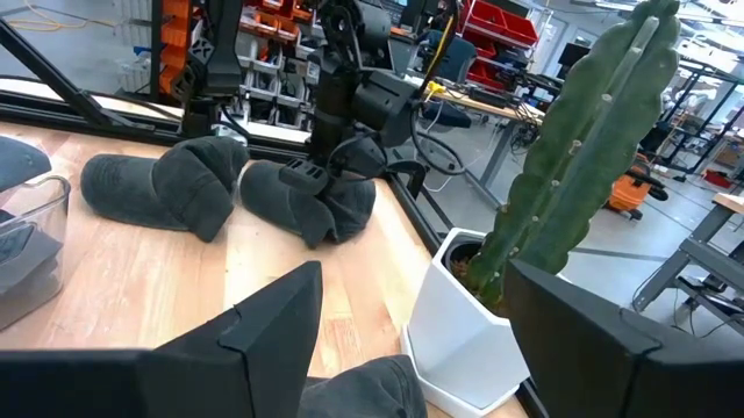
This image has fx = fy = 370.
In this image, the hat at (x=166, y=193) sits on the gripper's left.
Looking down the gripper's axis, the fingertips are behind the hat at (x=166, y=193) by 13 inches.
